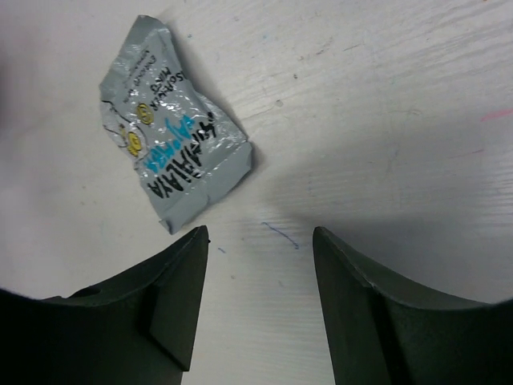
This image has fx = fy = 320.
If the end effector travels 20 mm straight along where it's pointed, does it stop short of the silver-grey packet at (189, 152)? Return a boolean.
True
Is the silver-grey packet at (189, 152) positioned to the left or right of the gripper in this frame?
left
